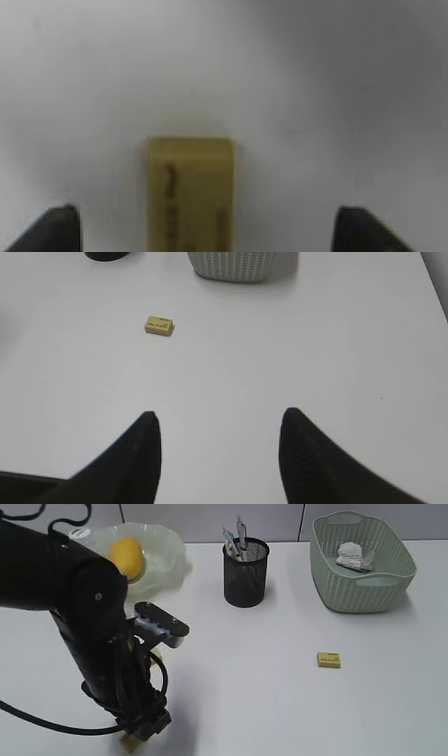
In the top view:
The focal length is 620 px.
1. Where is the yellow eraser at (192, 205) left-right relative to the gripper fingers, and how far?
0.002 m left
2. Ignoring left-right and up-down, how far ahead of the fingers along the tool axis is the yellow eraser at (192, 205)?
0.029 m
